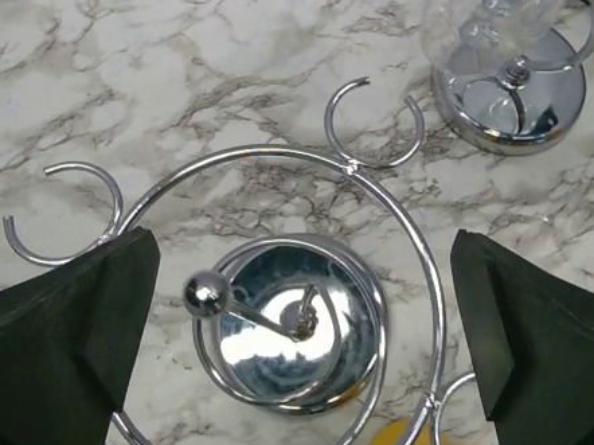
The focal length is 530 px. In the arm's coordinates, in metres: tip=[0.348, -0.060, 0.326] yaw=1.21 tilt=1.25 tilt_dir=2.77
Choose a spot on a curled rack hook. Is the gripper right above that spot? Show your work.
Curled rack hook: pixel (19, 248)
Where the gripper would land: (310, 333)
Gap right in the image ≈ -0.254 m
Gap up in the image ≈ 0.073 m
Image right, in the arm's axes = (cos(yaw), sin(yaw)) = (cos(1.21), sin(1.21)) = (0.353, 0.936)
Image up, in the arm's axes = (-sin(yaw), cos(yaw)) = (-0.936, 0.353)
Move = gap right × image right + gap up × image up = -0.254 × (0.353, 0.936) + 0.073 × (-0.936, 0.353) = (-0.158, -0.212) m
New position = tip + move = (0.348, -0.060) + (-0.158, -0.212) = (0.190, -0.272) m
Length of the move = √((-0.158)² + (-0.212)²) = 0.264 m
Lined up (within 0.02 m)? 0.264 ≥ 0.02, so no
